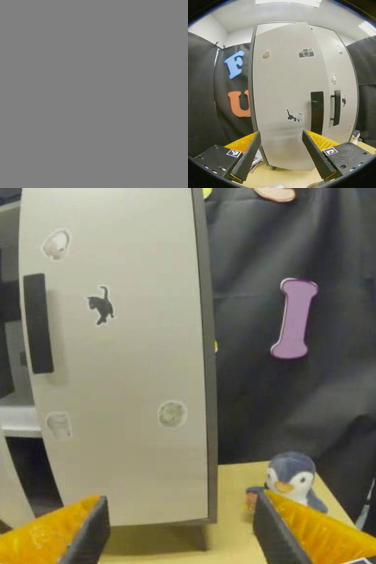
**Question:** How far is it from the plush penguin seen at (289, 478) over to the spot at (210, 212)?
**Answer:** 33.1 inches

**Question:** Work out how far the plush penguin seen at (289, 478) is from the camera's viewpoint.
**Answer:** 19.8 inches

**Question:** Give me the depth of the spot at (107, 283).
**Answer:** 14.2 inches

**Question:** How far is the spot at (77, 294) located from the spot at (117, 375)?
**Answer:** 5.1 inches

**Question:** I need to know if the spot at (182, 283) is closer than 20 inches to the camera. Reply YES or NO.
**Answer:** YES

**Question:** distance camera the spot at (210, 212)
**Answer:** 32.0 inches

